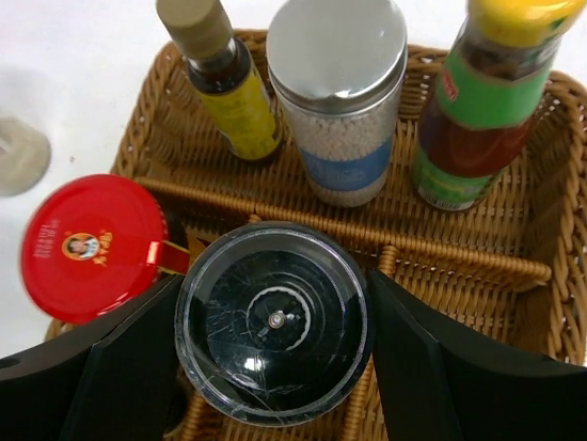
If I'm looking through this camera, how far away is the silver-capped jar at pixel (x=336, y=87)?
(A) 31 inches
(B) 7 inches
(C) 3 inches
(D) 14 inches
(B) 7 inches

What's the depth to the brown wicker tray at pixel (x=559, y=235)?
(A) 9 inches
(B) 33 inches
(C) 63 inches
(D) 17 inches
(A) 9 inches

How far is the red-capped jar at pixel (x=93, y=246) from me, looking through this camera?
(A) 3 inches
(B) 7 inches
(C) 4 inches
(D) 2 inches
(B) 7 inches

What distance separates the spot at (x=140, y=440) from the camera?
(A) 8 inches
(B) 4 inches
(B) 4 inches

I'd like to know the distance between the brown wicker tray at pixel (x=559, y=235) and the red-capped jar at pixel (x=93, y=246).
(A) 5 inches
(B) 9 inches
(B) 9 inches

How far is the spot at (x=308, y=434) beyond the spot at (x=82, y=378) as seen from the camera?
(A) 12 inches
(B) 8 inches
(B) 8 inches

